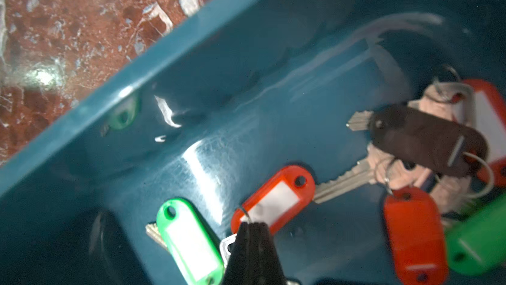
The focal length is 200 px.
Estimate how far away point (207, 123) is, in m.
0.11
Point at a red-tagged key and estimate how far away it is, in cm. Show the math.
Location: (283, 196)
Endpoints: (267, 181), (296, 214)
Size in pixels = √((296 - 267)² + (214 - 181)²) = 44 px
Actual size ≈ 2.1 cm
Distance = focal length × actual size / size in pixels = 200 × 2.1 / 44 = 9.5 cm
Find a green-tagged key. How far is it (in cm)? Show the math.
Location: (193, 249)
Endpoints: (172, 256), (208, 234)
Size in pixels = √((208 - 172)² + (256 - 234)²) = 42 px
Actual size ≈ 2.3 cm
Distance = focal length × actual size / size in pixels = 200 × 2.3 / 42 = 11.0 cm
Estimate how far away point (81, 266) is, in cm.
11.0
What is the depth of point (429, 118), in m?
0.09
